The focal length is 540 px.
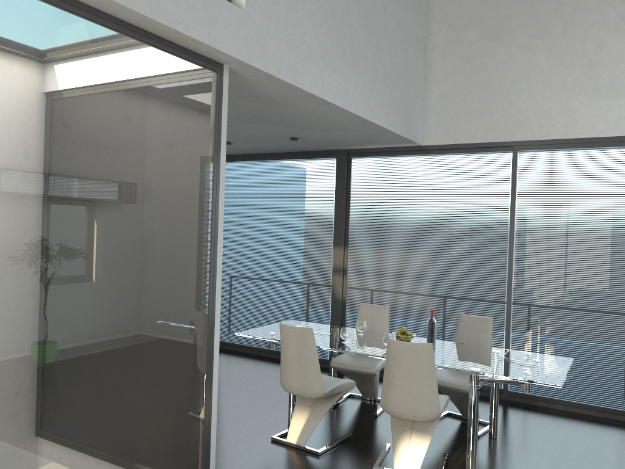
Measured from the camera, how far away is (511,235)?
18.5 feet

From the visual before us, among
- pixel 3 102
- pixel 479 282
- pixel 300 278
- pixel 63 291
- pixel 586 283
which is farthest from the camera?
pixel 300 278

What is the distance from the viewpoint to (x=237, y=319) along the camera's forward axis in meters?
7.44

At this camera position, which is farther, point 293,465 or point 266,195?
point 266,195

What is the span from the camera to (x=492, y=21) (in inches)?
227

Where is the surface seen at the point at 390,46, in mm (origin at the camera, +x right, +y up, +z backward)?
(750, 1808, -5215)

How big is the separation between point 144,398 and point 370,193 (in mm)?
4160

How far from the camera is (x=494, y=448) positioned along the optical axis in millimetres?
4351

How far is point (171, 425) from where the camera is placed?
3.06 metres

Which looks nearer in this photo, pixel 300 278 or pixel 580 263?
pixel 580 263

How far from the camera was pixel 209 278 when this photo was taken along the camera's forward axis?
3.29 meters

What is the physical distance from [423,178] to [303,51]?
8.96 feet

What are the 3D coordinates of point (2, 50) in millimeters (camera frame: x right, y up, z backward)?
(-1239, 736, -2164)

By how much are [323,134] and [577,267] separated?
2865 mm

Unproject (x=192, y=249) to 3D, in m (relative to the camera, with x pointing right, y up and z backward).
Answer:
(-0.70, -0.09, -3.16)

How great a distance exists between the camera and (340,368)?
507cm

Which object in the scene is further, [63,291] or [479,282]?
[479,282]

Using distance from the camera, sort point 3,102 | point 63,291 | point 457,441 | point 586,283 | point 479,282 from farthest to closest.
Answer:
point 479,282, point 586,283, point 457,441, point 63,291, point 3,102

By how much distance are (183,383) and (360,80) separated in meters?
2.91

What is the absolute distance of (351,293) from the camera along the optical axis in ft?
21.5

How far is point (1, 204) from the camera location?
218 cm

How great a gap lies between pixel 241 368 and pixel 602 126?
471cm

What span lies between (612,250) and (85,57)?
15.9 feet
